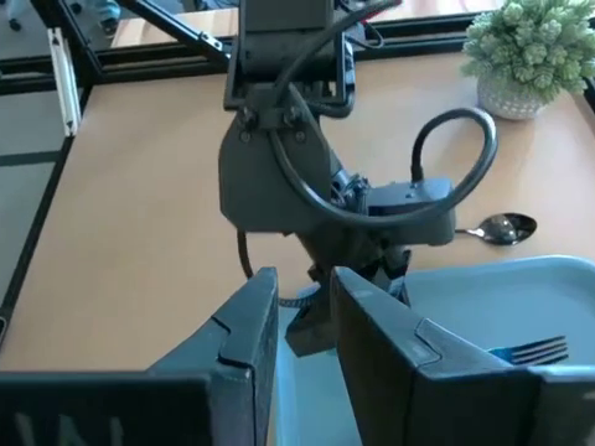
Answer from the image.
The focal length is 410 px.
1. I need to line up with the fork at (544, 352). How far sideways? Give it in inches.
Should be 9.9 in right.
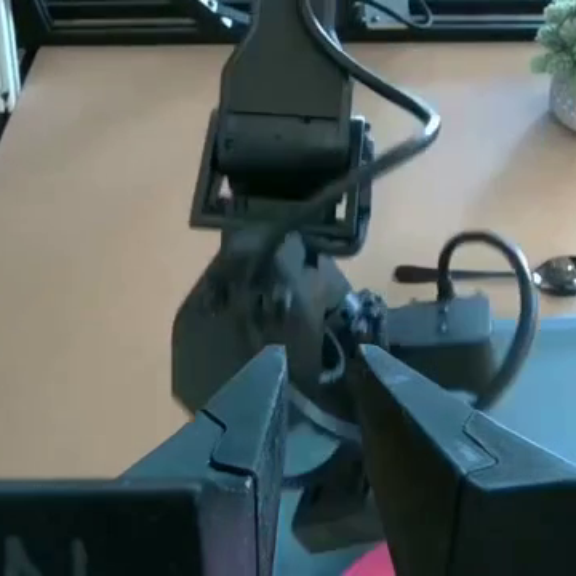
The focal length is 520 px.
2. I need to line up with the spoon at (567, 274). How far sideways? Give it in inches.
Should be 9.5 in right.
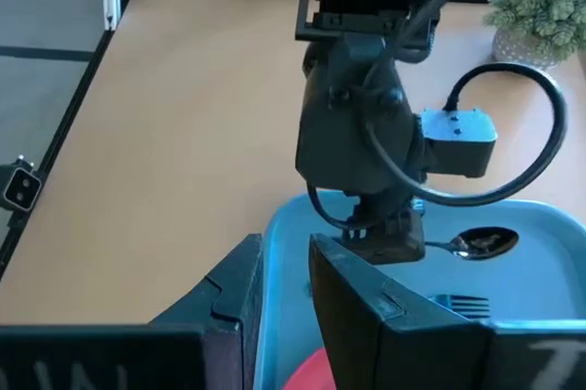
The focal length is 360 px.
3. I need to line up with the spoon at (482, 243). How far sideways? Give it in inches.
Should be 7.3 in right.
